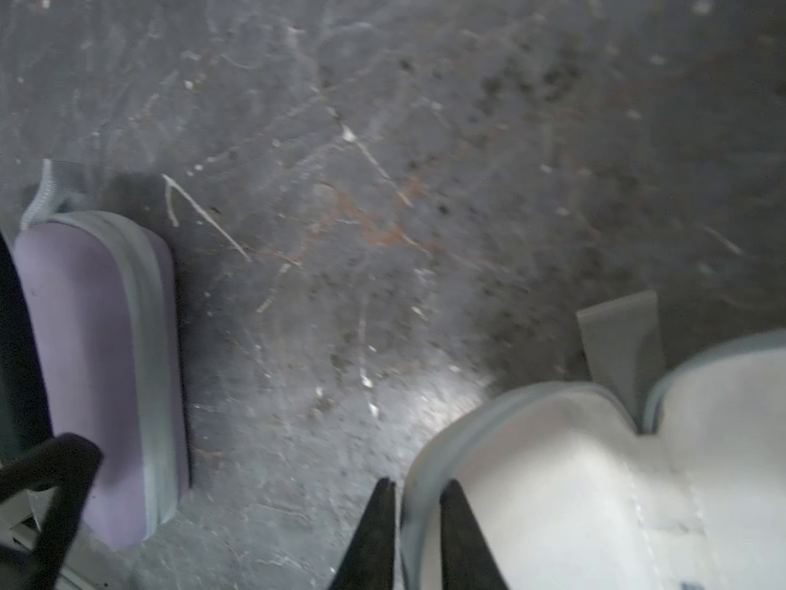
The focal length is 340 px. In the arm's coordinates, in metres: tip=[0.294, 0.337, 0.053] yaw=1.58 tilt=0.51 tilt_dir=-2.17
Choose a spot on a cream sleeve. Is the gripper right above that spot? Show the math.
Cream sleeve: at (764, 442)
Going straight down, the gripper lands at: (467, 422)
Gap right in the image: about 0.086 m
Gap up in the image: about 0.014 m (as if seen from straight overhead; perspective puts the point's pixel below the landing spot)
Image right, in the arm's axes = (cos(yaw), sin(yaw)) = (cos(1.58), sin(1.58)) = (-0.009, 1.000)
Image up, in the arm's axes = (-sin(yaw), cos(yaw)) = (-1.000, -0.009)
Move = gap right * image right + gap up * image up = 0.086 * (-0.009, 1.000) + 0.014 * (-1.000, -0.009) = (-0.015, 0.086) m
Goal = tip + move = (0.294, 0.337) + (-0.015, 0.086) = (0.279, 0.423) m
Length of the move = sqrt((-0.015)^2 + 0.086^2) = 0.087 m
Lined up (within 0.02 m)? 0.087 >= 0.02, so no
